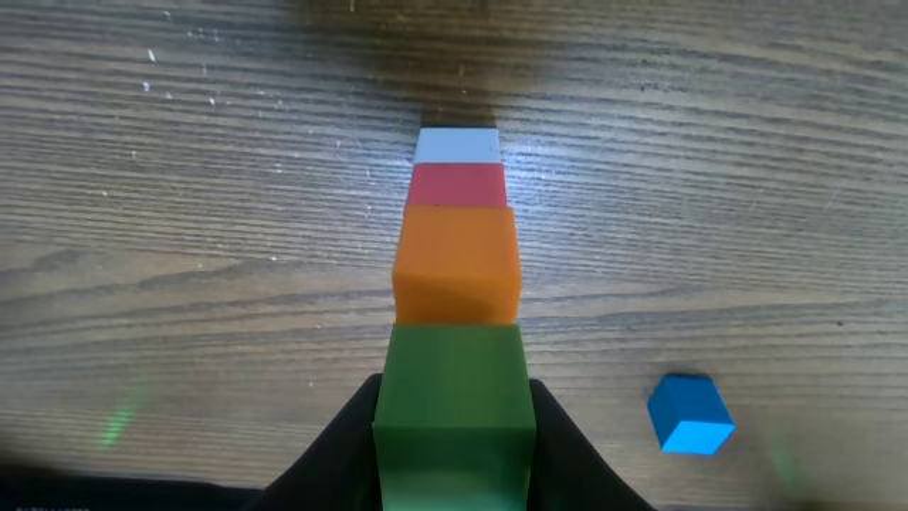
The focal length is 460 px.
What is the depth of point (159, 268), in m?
0.196
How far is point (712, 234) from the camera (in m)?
0.177
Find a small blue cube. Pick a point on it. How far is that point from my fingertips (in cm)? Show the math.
Where the fingertips would meet: at (456, 397), depth ≈ 9.8 cm
Small blue cube: at (690, 413), depth ≈ 21.4 cm
Forward = object depth - fingertip depth = 21.4 - 9.8 = 11.6 cm
Right of the fingertips ≈ 10.9 cm
Down from the fingertips ≈ 4.3 cm
Total distance = √(forward² + right² + down²) = √(11.6² + 10.9² + 4.3²) = 16.5 cm
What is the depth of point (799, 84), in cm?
14.2
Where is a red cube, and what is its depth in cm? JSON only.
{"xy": [458, 185], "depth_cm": 12.1}
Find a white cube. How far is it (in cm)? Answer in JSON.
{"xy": [457, 145], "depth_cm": 14.1}
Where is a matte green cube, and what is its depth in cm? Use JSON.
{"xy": [454, 376], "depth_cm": 8.3}
